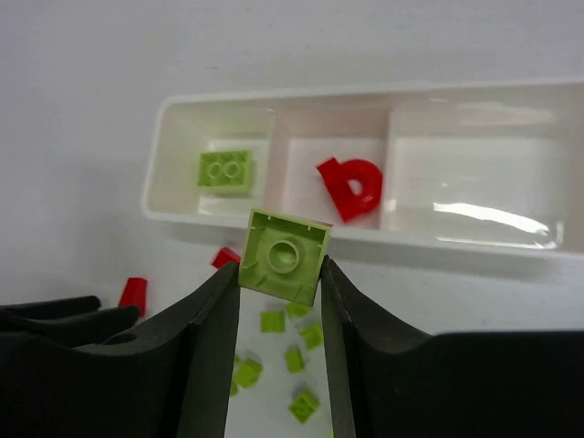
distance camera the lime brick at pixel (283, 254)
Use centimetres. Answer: 15.0
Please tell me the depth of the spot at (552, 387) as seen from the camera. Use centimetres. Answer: 3.1
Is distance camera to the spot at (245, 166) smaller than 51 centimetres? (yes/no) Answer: Yes.
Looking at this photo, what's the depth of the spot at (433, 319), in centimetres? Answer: 24.7
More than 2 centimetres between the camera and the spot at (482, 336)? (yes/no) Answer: Yes.
